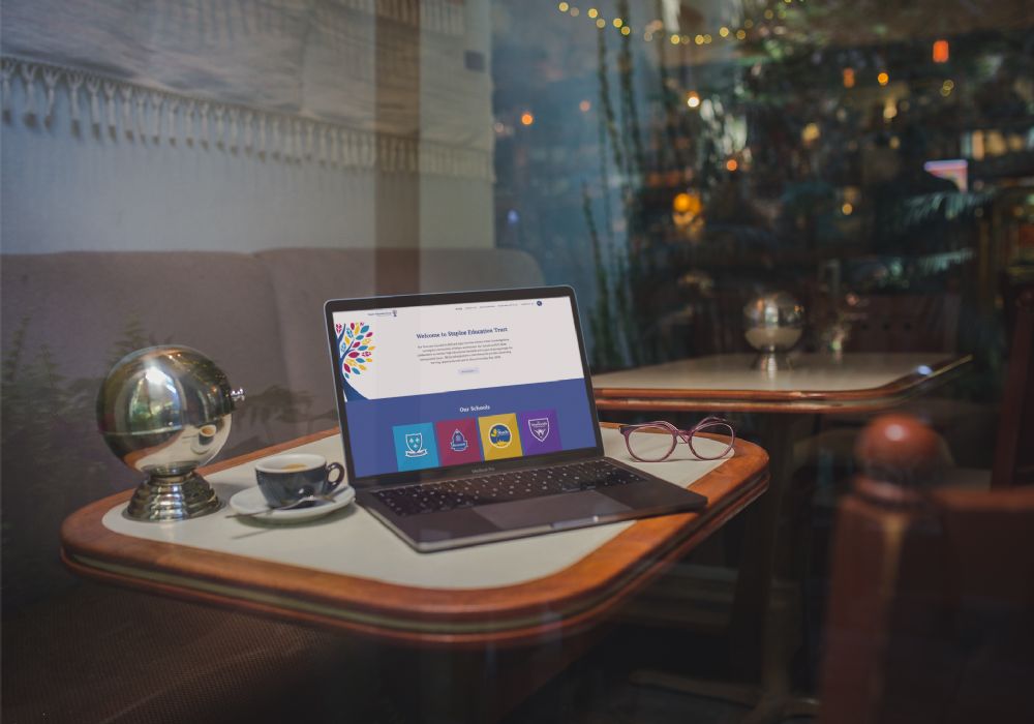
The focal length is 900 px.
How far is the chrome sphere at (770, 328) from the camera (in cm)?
192.6
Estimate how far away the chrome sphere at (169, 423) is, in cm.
87.1
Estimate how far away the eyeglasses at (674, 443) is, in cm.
109.3
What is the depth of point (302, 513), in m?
0.817
